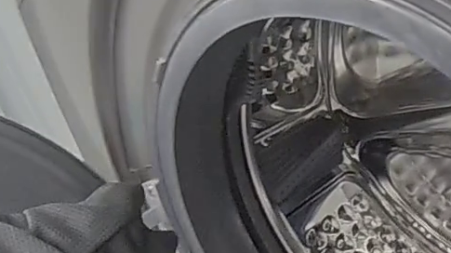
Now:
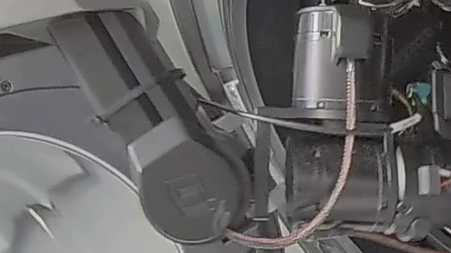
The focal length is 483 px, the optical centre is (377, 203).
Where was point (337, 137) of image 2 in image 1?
moved
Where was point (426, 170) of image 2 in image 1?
moved
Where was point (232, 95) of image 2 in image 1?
[150, 193]
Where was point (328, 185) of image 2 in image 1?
moved
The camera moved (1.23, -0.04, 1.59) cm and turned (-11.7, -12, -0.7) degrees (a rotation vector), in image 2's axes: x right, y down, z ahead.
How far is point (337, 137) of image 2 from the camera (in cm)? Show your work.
Same point in image 1: it moved, so can't triangulate
Estimated depth ≈ 24.7 cm
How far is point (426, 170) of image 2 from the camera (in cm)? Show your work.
Same point in image 1: it moved, so can't triangulate
Estimated depth ≈ 26.0 cm
